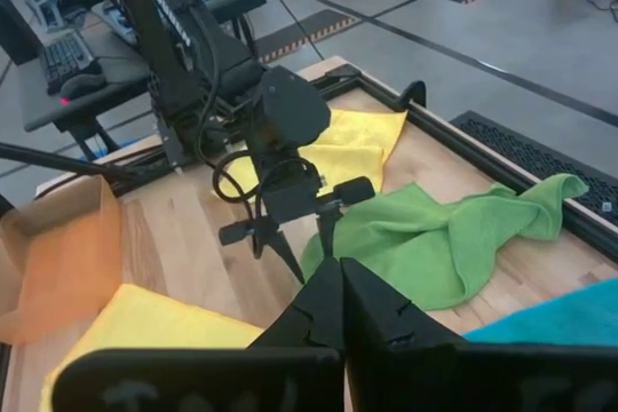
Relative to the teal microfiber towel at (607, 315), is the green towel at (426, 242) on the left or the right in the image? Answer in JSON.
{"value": "left"}
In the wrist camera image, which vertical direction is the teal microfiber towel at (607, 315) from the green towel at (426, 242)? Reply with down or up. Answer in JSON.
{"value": "down"}
